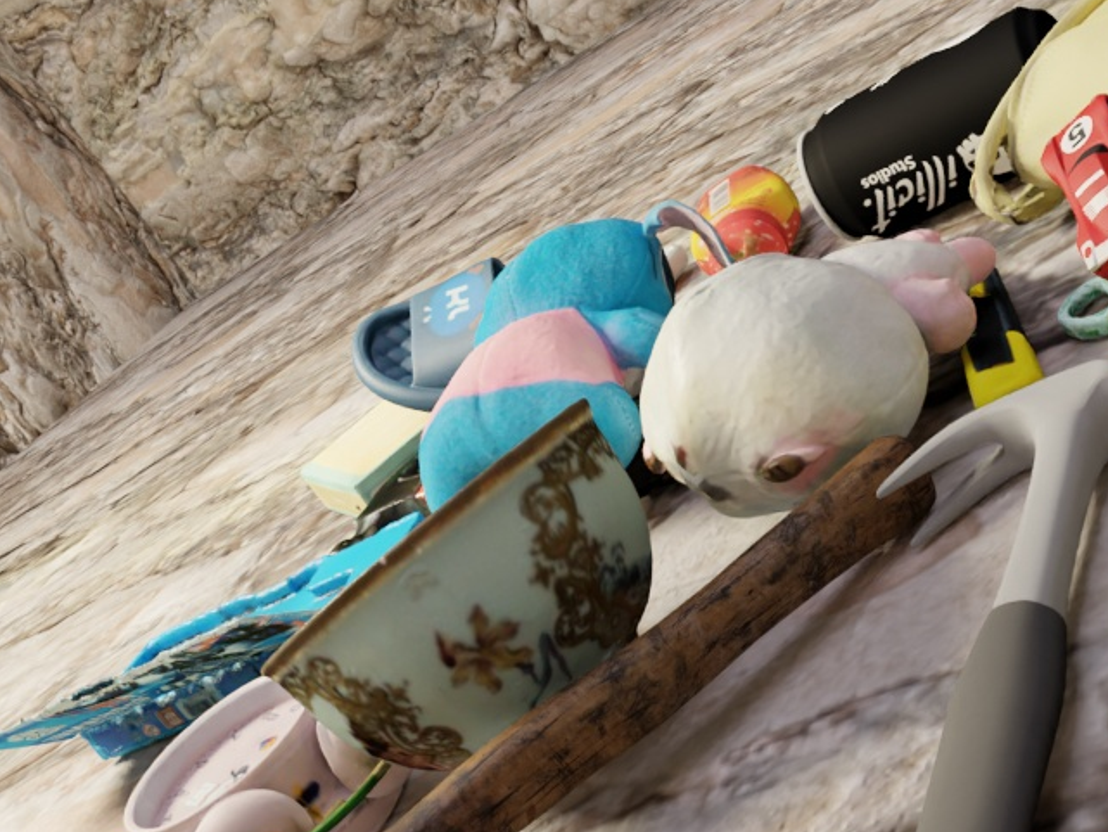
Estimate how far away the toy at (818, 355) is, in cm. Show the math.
Endpoints: (656, 335), (970, 335)
True size ~ 13.3 cm
Apparent size = 970 - 656 = 314 px
Focal length ~ 1590 px
Distance = focal length * true size / apparent size = 1590 * 13.3 / 314 = 67.3 cm
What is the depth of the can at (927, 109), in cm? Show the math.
Endpoints: (799, 160), (1055, 21)
True size ~ 15.8 cm
Apparent size = sqrt((1055 - 799)**2 + (160 - 21)**2) = 291 px
Distance = focal length * true size / apparent size = 1590 * 15.8 / 291 = 86.3 cm
